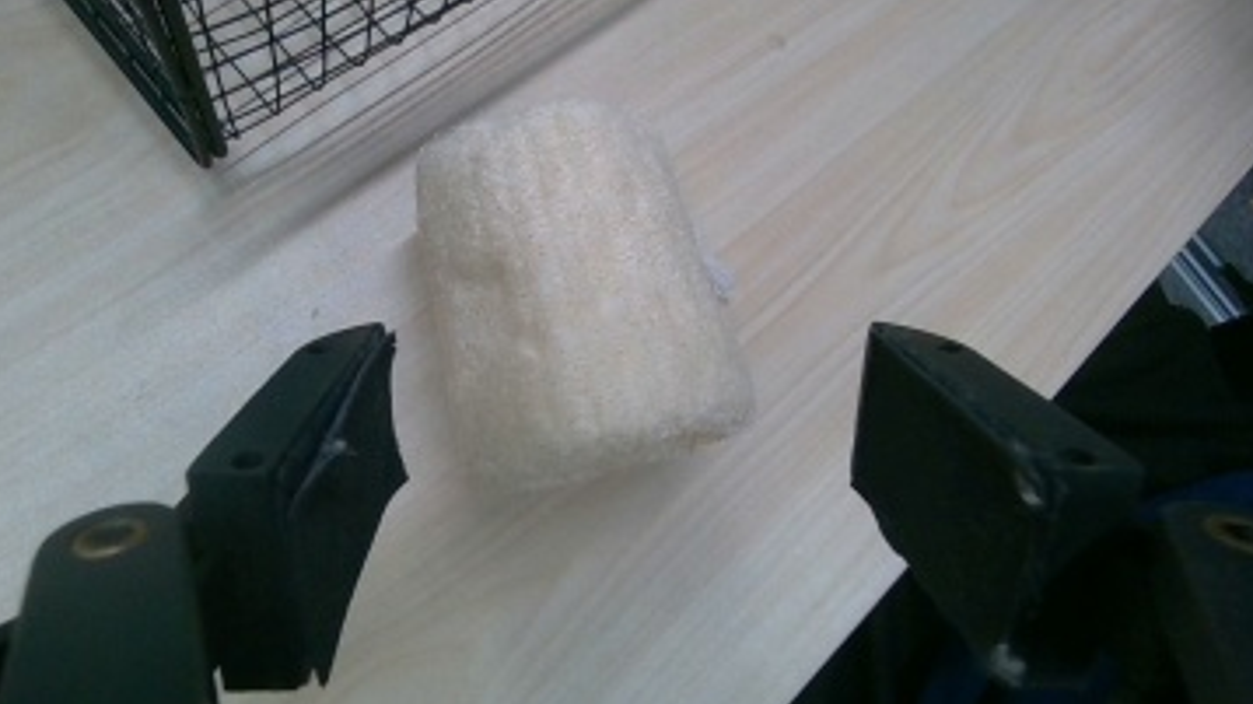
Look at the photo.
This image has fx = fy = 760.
Q1. open gripper how much for the pale loofah block?
A: 2.6cm B: 12.6cm C: 5.7cm
A1. C

Q2. What is the distance between the camera and the pale loofah block?
A: 21.9cm B: 14.3cm
A2. B

